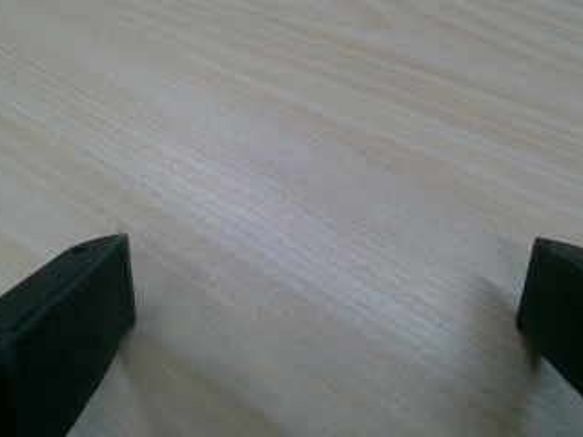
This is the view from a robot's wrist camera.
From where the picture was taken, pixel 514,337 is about ninety-nine millimetres away.
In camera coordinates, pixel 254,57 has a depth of one hundred forty millimetres.
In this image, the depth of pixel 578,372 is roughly sixty-eight millimetres.
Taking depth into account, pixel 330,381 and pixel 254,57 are one hundred nine millimetres apart.
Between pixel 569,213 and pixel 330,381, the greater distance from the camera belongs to pixel 569,213.
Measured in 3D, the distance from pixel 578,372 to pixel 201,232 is eighty-eight millimetres.
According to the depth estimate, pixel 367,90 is one hundred thirty-four millimetres from the camera.
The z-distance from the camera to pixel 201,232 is one hundred ten millimetres.
